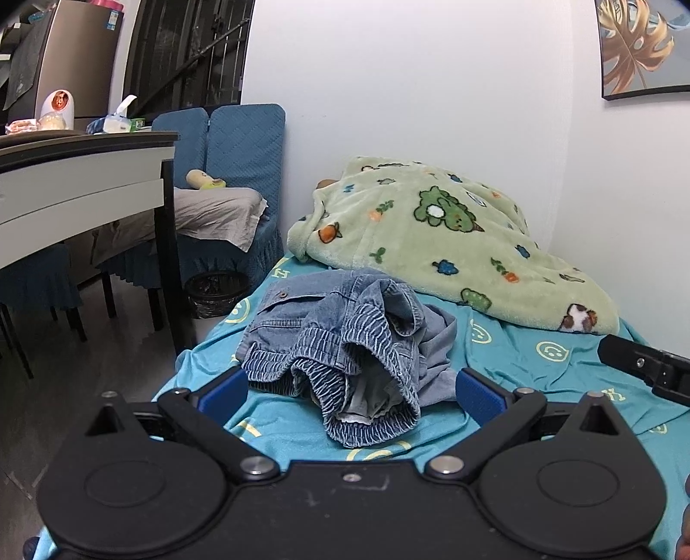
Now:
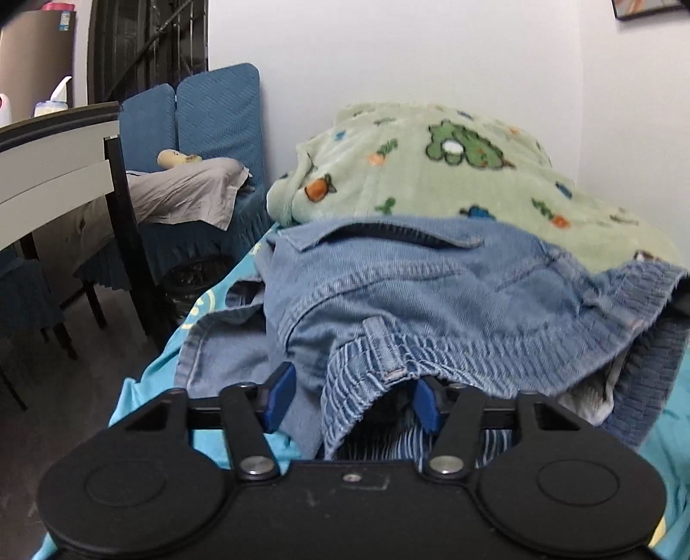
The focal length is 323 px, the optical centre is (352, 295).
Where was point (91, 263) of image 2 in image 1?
[117, 259]
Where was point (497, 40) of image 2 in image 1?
[495, 110]
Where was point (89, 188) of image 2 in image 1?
[145, 200]
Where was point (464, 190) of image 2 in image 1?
[438, 247]
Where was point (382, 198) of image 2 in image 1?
[375, 247]
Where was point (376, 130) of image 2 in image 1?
[378, 189]
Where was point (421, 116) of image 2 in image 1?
[416, 181]
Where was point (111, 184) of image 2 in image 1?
[162, 199]
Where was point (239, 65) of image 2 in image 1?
[269, 105]
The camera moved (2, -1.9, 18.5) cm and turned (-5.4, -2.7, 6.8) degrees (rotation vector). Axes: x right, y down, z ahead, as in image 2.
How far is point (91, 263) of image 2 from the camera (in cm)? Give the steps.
In image 1: (117, 259)
Lens distortion: too large to triangulate
Depth by eye ≈ 78.6 cm
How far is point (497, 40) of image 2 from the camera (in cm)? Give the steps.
In image 1: (495, 110)
Lens distortion: too large to triangulate
Depth by eye ≈ 78.5 cm
